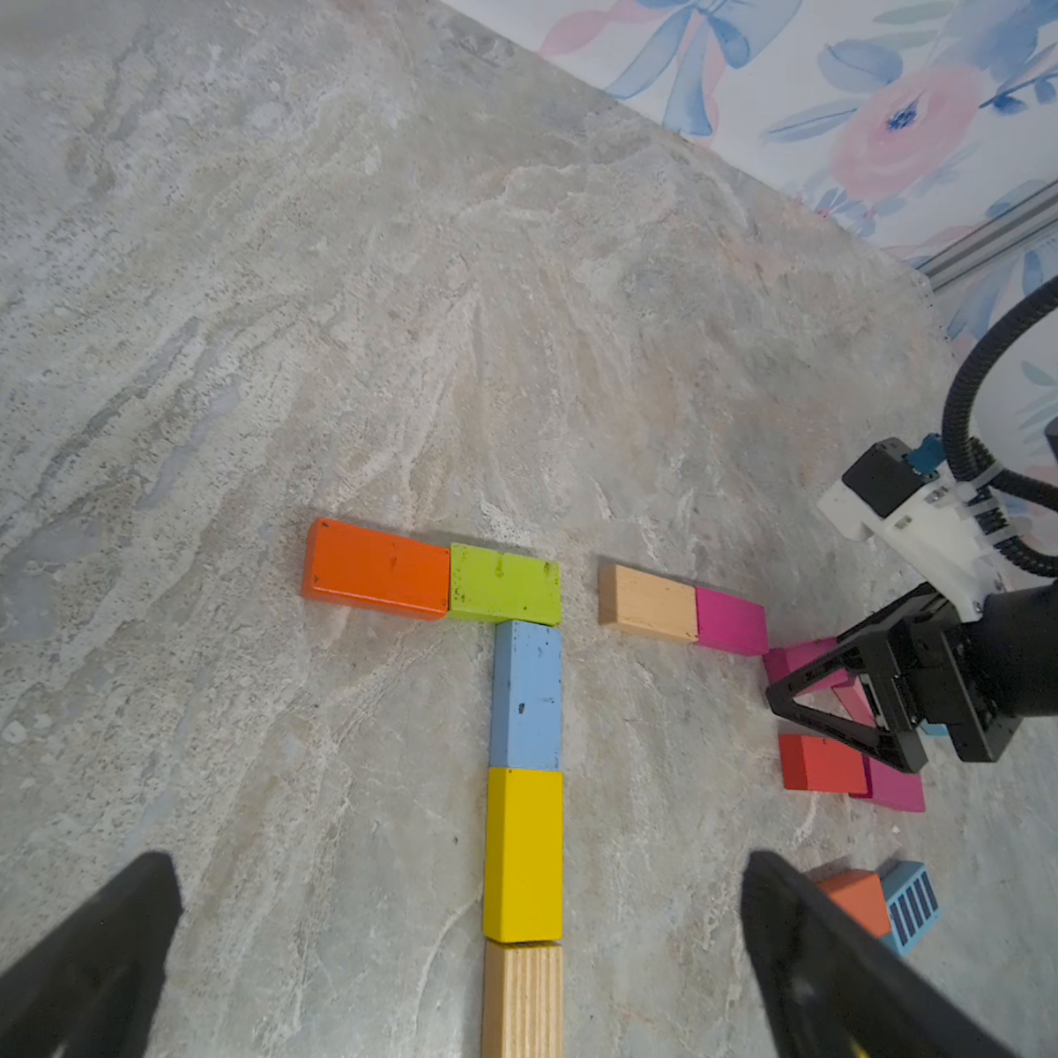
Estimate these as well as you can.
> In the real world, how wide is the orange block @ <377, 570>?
3.0 centimetres.
